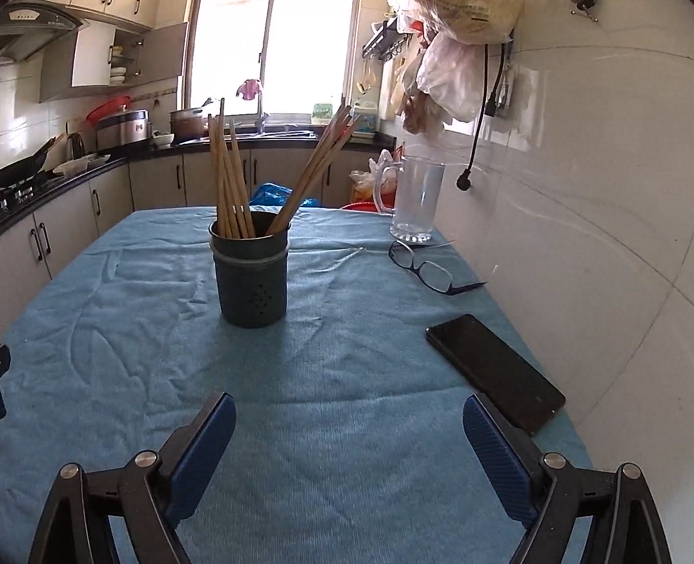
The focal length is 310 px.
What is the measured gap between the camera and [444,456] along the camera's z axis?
0.20 metres

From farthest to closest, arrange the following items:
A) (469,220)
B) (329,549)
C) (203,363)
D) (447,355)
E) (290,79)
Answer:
(290,79) > (469,220) > (447,355) > (203,363) > (329,549)

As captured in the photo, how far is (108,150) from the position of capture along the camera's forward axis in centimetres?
117.1

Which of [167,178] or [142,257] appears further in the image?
[167,178]

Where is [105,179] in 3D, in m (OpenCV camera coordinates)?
(-1.167, -0.530, 1.085)

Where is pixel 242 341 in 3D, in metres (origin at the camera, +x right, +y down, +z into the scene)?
(-0.103, 0.057, 0.286)

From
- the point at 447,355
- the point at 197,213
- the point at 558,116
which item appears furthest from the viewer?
the point at 197,213

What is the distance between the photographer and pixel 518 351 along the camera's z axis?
0.31 m

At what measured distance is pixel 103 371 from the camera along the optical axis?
21.9 cm

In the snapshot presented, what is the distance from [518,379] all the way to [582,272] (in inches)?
9.42

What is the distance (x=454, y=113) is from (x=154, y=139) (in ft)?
5.33

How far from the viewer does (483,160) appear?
646 mm

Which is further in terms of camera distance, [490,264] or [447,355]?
[490,264]

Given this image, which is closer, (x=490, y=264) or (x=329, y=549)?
(x=329, y=549)

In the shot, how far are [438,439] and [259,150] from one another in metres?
1.49

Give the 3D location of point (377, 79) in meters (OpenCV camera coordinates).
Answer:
(0.179, -1.238, 1.567)

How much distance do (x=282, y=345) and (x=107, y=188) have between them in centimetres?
148.7

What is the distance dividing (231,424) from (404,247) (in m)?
0.45

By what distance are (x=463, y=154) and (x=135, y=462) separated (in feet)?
2.88

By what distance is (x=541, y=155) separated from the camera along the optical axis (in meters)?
0.45

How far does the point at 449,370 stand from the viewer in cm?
28.0

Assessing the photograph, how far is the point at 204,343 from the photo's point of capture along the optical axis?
27.7 cm

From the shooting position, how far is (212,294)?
34.9 cm
